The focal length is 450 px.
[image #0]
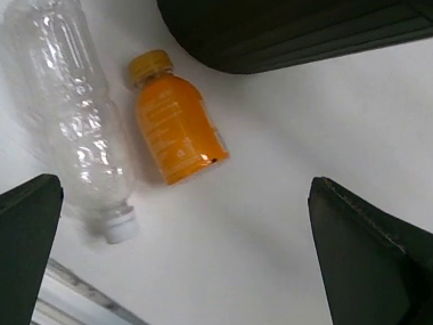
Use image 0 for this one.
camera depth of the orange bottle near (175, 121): 37 centimetres
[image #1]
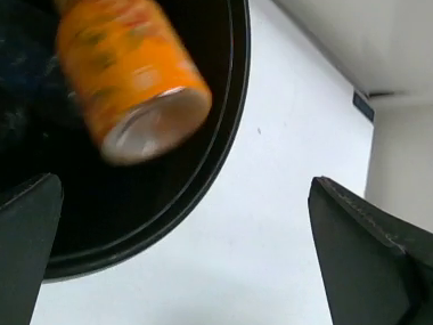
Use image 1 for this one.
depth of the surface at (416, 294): 8 centimetres
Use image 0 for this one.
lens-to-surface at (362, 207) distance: 11 centimetres
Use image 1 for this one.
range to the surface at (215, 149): 25 centimetres
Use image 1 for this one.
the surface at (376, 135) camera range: 107 centimetres
